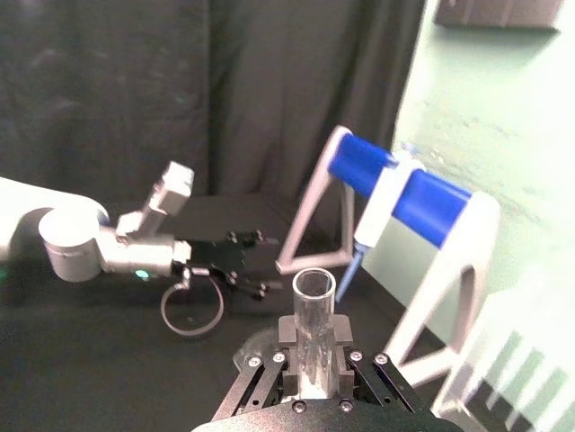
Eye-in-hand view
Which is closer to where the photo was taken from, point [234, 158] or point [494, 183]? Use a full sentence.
Of point [494, 183] and point [234, 158], the one nearer the lens is point [494, 183].
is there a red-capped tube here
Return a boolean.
False
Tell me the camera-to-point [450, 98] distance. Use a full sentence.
In this image, the depth of point [450, 98] is roughly 820 millimetres.
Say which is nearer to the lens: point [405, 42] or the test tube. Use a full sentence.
Checking point [405, 42] against the test tube, the one with less depth is the test tube.
